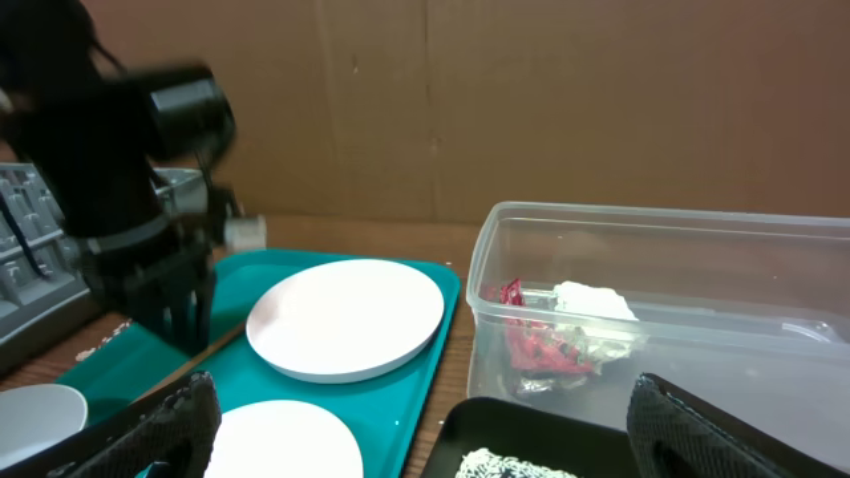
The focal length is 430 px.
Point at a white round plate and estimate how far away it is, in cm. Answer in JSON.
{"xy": [343, 320], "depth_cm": 41.8}
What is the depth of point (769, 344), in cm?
23.2
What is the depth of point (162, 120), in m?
0.293
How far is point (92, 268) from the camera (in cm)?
30.1
